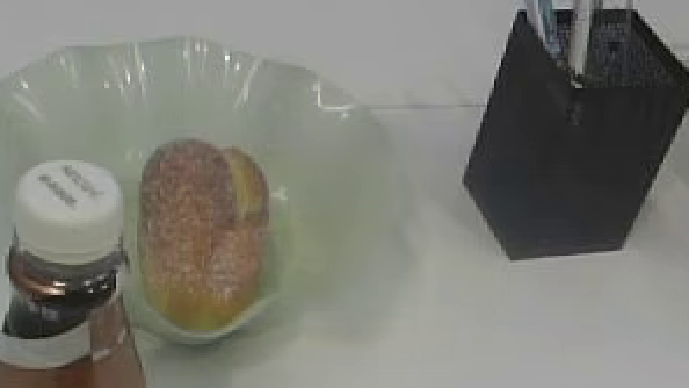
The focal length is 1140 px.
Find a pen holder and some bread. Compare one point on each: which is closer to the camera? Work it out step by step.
Pen holder: at (567, 154), depth: about 57.5 cm
Bread: at (205, 194), depth: about 51.7 cm
Depths: 51.7 < 57.5
Answer: bread
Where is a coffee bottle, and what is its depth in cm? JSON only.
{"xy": [66, 386], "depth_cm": 37.4}
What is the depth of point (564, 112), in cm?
55.9
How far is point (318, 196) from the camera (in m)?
0.606
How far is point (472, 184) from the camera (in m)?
0.655
